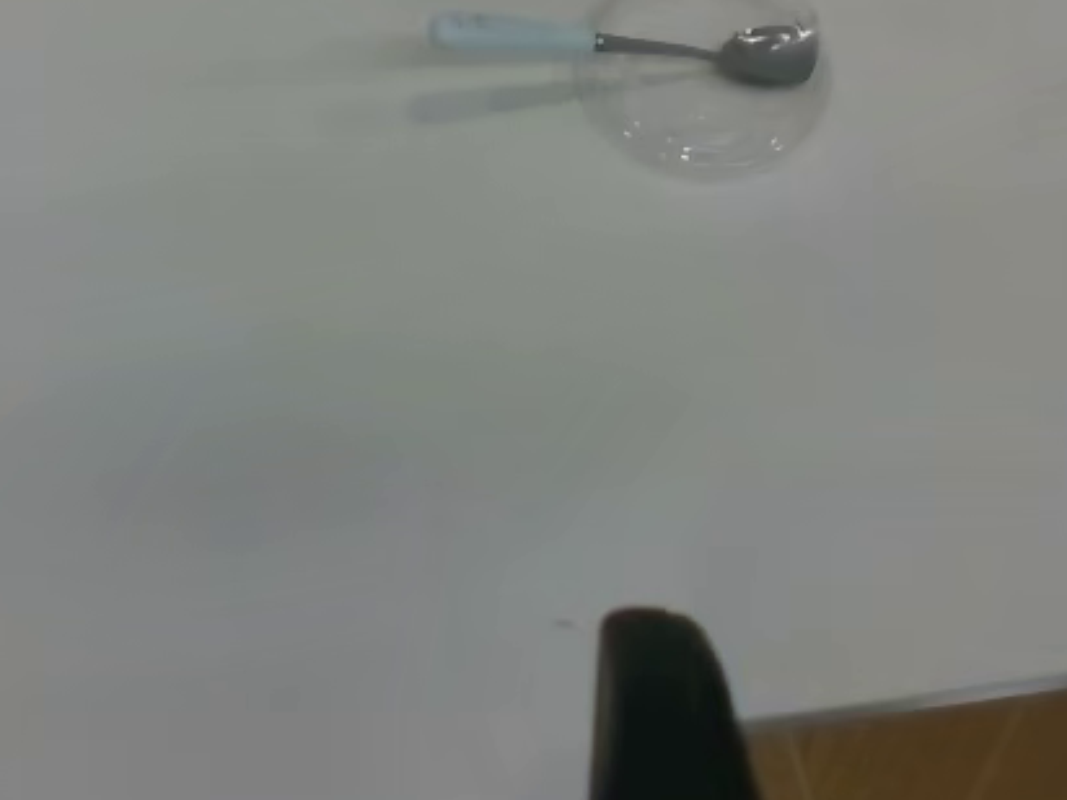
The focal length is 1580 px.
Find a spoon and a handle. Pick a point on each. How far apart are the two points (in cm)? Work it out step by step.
Spoon: pixel (775, 53), depth: about 55.4 cm
Handle: pixel (459, 29), depth: about 55.5 cm
Gap in the image plane: about 11.0 cm
Depth gap = 55.5 - 55.4 = 0.1 cm
Distance = sqrt(gap in the image plane^2 + depth gap^2) = sqrt(11.0^2 + 0.1^2) = 11.0 cm
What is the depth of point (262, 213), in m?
0.527
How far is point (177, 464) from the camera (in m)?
0.489
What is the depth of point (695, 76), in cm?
55.5
